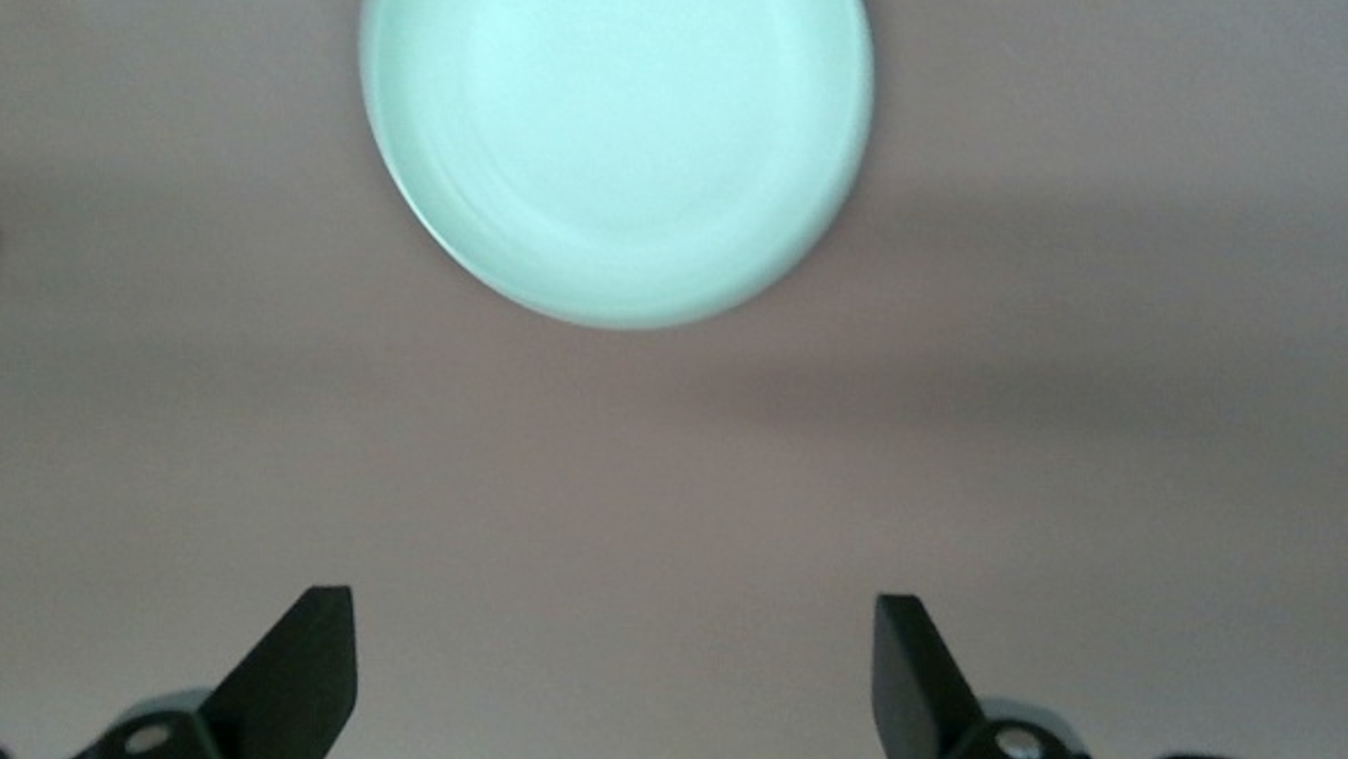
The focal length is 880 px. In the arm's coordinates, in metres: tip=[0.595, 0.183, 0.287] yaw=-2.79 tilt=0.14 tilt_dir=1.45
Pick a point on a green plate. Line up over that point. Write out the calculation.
Green plate: at (615, 39)
Where the gripper would land: (688, 274)
Error right in the picture ≈ -0.033 m
Error up in the picture ≈ 0.112 m
Picture right, in the arm's axes = (cos(yaw), sin(yaw)) = (cos(-2.79), sin(-2.79)) = (-0.939, -0.344)
Picture up, in the arm's axes = (-sin(yaw), cos(yaw)) = (0.344, -0.939)
Move = error right × picture right + error up × picture up = -0.033 × (-0.939, -0.344) + 0.112 × (0.344, -0.939) = (0.070, -0.094) m
Target = tip + move = (0.595, 0.183) + (0.070, -0.094) = (0.665, 0.089) m
Length of the move = √(0.070² + (-0.094)²) = 0.117 m
Lined up already (within 0.02 m)? 0.117 ≥ 0.02, so no
